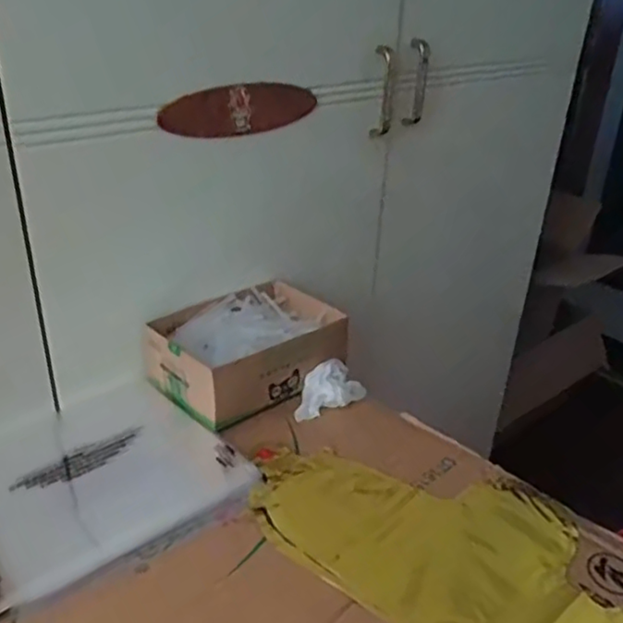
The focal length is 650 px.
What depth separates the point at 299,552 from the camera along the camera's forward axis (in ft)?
1.648

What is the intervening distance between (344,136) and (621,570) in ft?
1.898

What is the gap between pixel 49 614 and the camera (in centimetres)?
44.6

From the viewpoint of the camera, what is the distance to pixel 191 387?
0.634m

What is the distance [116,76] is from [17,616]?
72.8cm

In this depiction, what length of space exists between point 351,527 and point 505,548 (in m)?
0.119

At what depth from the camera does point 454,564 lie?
482 mm

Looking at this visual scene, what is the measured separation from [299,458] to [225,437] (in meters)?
0.076

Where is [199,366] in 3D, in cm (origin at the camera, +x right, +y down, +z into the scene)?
(-10.7, 5.2, 61.6)

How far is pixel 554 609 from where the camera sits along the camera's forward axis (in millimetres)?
463

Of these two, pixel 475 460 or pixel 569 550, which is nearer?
pixel 569 550

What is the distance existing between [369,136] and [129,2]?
0.376 meters

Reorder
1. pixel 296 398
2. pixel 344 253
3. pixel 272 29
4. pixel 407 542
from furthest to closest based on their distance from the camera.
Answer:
pixel 344 253 > pixel 272 29 > pixel 296 398 > pixel 407 542

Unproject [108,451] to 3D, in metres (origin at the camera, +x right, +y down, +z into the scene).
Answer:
(-0.188, 0.129, 0.599)

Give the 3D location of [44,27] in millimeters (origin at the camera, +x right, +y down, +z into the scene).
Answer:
(-364, -388, 884)

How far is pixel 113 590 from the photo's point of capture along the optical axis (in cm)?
46.4

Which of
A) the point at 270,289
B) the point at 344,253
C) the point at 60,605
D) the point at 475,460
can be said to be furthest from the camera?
the point at 344,253

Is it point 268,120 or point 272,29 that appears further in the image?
point 272,29

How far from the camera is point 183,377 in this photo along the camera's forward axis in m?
0.639

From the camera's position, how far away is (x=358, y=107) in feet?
2.621

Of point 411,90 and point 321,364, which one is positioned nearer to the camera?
point 321,364

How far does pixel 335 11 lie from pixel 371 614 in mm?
696

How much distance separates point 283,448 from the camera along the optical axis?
23.95 inches
